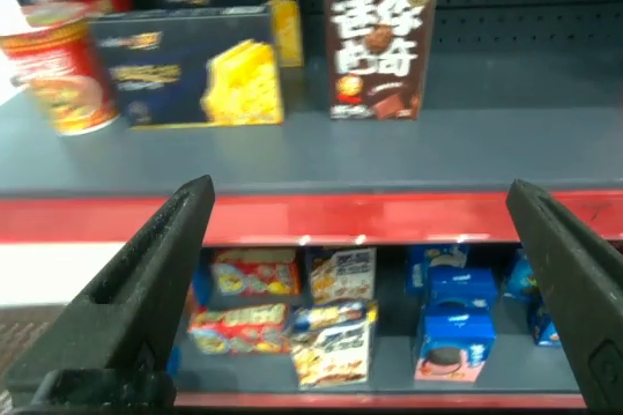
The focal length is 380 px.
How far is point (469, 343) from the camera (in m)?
0.521
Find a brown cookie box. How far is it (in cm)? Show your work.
Pixel: (378, 57)
Edge pixels: (328, 58), (427, 58)
Span in the image = 427 − 328 = 99 px
Real span ≈ 9.0 cm
Depth = focal length × real span ÷ span in the image = 380 × 9.0 ÷ 99 = 34.5 cm
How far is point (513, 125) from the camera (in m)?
0.375
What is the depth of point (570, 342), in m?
0.089
